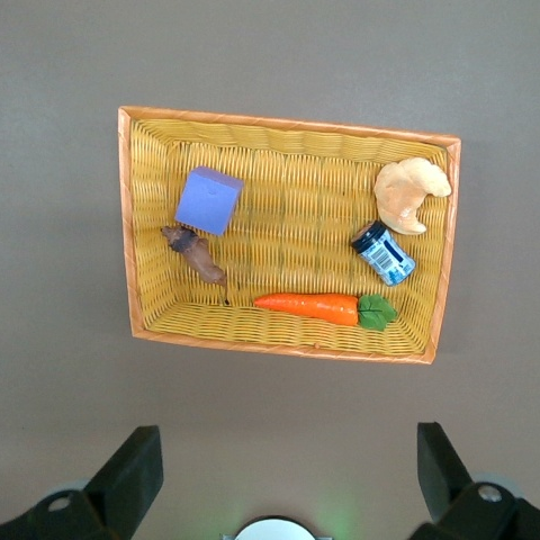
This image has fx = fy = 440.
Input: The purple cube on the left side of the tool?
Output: Yes
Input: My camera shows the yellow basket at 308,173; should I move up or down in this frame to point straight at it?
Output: Up
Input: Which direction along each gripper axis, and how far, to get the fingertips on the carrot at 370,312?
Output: Right by 8.1 cm; down by 4.0 cm; forward by 40.5 cm
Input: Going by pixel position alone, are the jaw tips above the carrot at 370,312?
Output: No
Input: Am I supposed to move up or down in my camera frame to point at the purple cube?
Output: Up
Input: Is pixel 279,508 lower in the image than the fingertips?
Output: Yes
